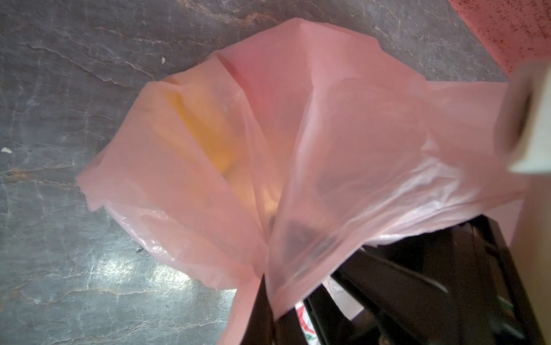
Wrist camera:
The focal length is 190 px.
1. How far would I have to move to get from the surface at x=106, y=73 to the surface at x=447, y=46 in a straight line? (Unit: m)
approx. 0.591 m
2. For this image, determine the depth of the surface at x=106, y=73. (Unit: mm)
approx. 182 mm
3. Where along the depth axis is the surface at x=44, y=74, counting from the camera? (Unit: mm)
approx. 165 mm
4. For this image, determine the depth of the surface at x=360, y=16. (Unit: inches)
approx. 12.0 in
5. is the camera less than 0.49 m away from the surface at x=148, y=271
yep
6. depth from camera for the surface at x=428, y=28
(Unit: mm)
approx. 378 mm
